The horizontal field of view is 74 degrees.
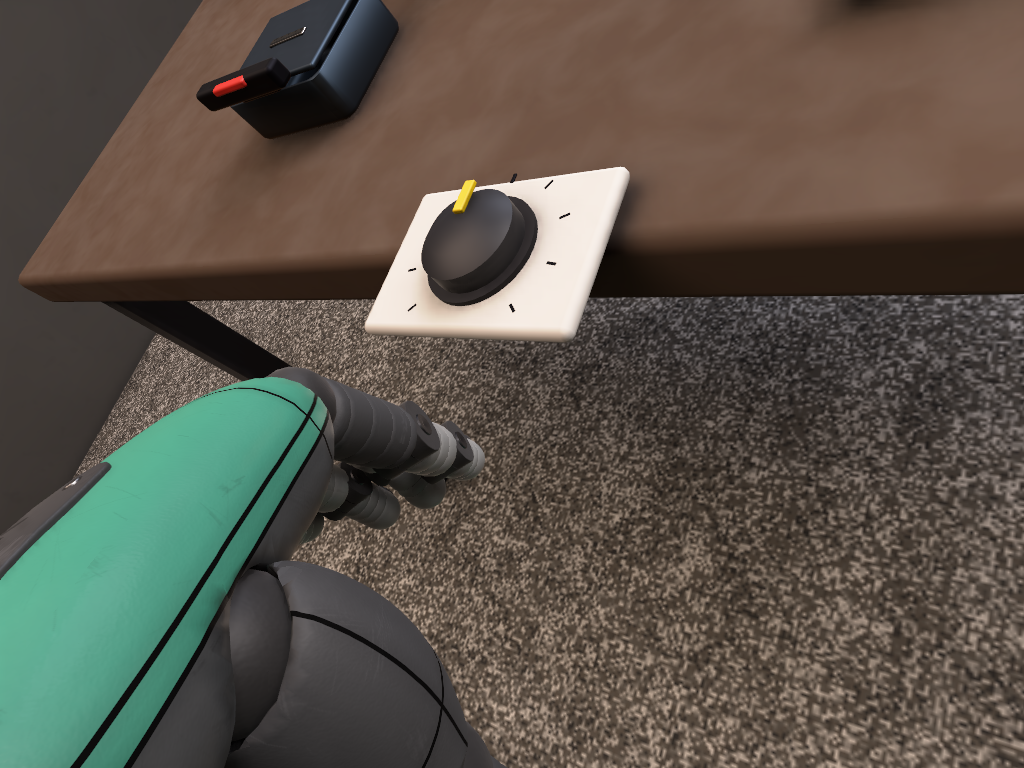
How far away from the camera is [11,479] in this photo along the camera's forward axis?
2050 millimetres

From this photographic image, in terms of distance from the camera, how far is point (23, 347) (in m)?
2.05

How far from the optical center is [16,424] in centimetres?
205.0

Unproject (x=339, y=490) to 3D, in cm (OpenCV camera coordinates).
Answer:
(-5.2, 3.2, 20.6)

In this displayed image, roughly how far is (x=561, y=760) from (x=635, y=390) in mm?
580

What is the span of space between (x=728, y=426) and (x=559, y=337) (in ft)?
2.76

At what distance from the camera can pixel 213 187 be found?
60.0cm

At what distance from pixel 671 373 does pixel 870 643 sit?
49.5cm

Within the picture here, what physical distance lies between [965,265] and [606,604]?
872 millimetres

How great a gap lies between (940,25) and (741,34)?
86 mm

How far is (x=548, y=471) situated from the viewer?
1199 millimetres

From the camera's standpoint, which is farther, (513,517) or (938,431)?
(513,517)

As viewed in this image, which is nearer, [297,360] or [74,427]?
[297,360]

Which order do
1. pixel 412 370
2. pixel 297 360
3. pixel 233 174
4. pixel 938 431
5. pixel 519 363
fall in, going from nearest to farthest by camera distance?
pixel 233 174 → pixel 938 431 → pixel 519 363 → pixel 412 370 → pixel 297 360

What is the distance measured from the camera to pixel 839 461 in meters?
0.94

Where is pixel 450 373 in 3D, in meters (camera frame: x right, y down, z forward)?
(-0.131, -0.022, 1.453)

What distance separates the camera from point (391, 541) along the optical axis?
4.336 ft

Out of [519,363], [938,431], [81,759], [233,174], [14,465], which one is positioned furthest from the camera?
[14,465]

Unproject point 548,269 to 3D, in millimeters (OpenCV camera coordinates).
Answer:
(16, -50, 300)

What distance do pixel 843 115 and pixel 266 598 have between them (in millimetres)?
277

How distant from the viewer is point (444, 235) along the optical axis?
315 millimetres

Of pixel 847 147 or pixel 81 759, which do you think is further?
pixel 847 147

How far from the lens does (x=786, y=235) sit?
0.26 m
